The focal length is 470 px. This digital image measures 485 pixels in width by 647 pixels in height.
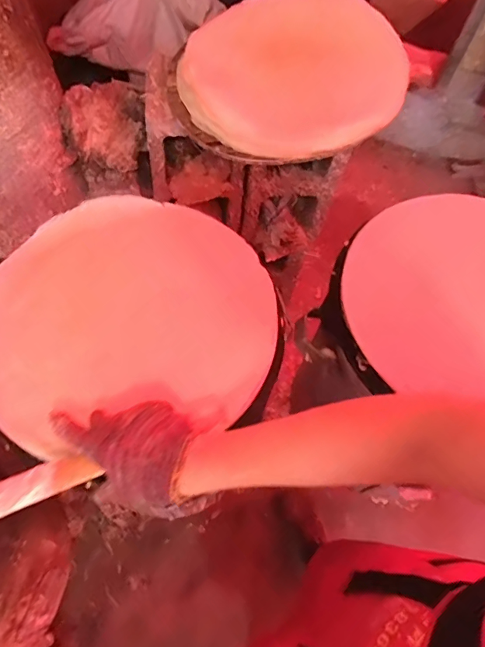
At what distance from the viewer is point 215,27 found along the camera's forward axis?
81.9cm

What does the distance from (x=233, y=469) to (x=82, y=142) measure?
0.720 meters

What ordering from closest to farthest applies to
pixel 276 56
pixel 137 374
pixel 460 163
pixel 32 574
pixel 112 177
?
pixel 137 374
pixel 32 574
pixel 276 56
pixel 112 177
pixel 460 163

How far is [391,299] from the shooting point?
2.076ft

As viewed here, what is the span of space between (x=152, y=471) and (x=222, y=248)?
0.318m

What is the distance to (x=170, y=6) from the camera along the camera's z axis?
1.170m

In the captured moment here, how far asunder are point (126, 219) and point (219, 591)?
3.177 feet

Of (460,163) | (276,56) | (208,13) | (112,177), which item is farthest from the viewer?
(460,163)

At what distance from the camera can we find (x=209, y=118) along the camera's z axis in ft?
2.531

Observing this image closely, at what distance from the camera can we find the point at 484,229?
678 mm

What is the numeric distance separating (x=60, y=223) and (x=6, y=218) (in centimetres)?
29.7

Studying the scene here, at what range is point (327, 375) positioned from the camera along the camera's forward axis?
763 mm

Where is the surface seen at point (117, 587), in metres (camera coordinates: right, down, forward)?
(-0.305, 0.644, 1.127)

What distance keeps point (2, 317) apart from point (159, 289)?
7.82 inches

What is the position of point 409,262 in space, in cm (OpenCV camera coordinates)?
(23.0, -8.4, 65.4)

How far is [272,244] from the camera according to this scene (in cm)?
108.2

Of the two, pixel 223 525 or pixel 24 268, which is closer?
pixel 24 268

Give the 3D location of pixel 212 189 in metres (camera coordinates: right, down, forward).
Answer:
(-0.062, -0.277, 0.964)

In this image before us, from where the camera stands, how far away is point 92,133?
0.878m

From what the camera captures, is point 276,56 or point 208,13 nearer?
point 276,56

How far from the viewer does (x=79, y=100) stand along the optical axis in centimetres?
90.0

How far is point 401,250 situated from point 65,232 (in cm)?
47.3

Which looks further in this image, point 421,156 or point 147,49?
point 421,156
